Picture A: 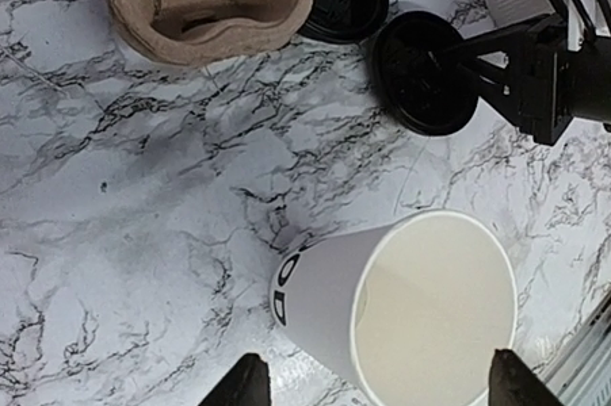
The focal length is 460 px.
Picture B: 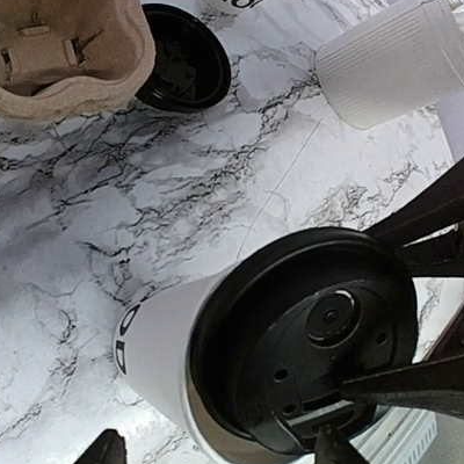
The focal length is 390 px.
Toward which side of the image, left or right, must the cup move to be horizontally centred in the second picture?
Left

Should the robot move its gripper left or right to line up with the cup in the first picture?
Right

